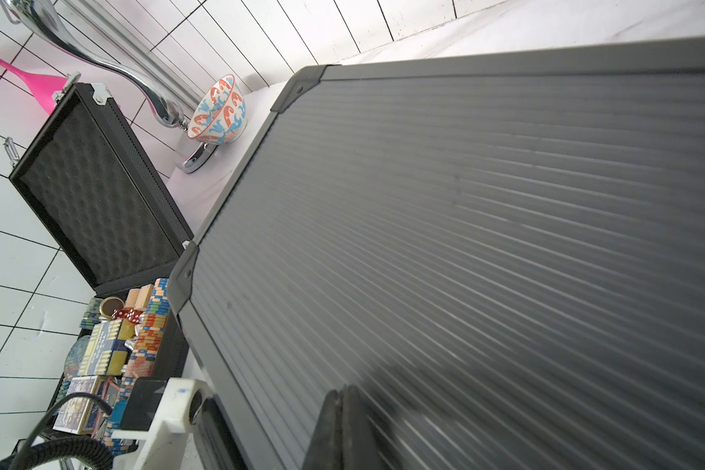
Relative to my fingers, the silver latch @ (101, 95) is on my left.
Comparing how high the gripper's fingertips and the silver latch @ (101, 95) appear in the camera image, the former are lower.
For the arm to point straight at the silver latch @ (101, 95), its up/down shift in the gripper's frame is 9 cm up.
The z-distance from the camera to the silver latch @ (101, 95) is 31 cm.
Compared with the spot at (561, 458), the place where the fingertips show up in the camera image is higher.
